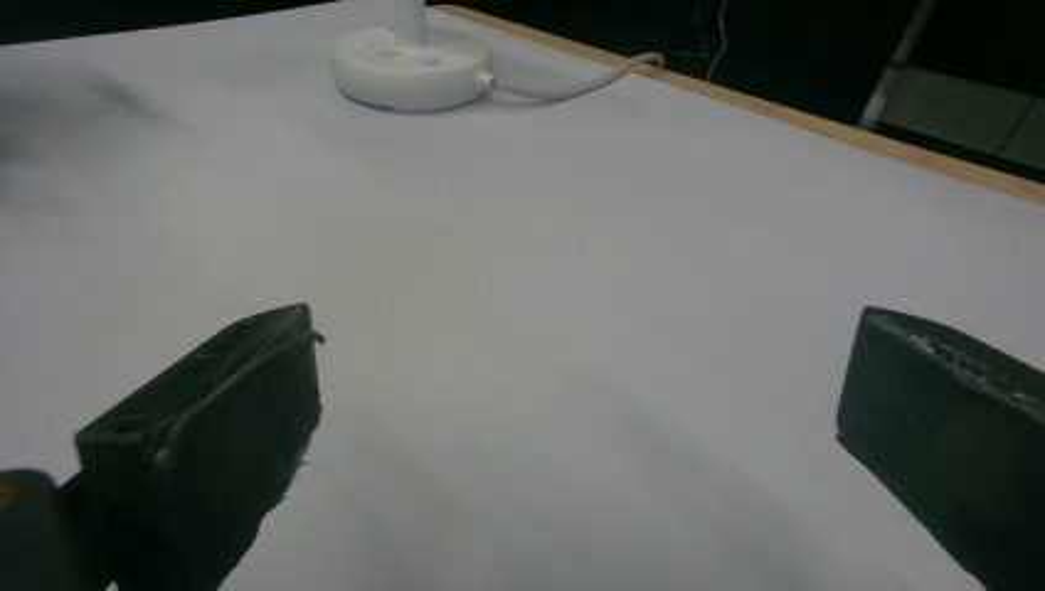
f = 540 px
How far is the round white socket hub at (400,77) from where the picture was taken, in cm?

The depth is 35.2 cm.

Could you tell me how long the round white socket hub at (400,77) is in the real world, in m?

0.107 m.

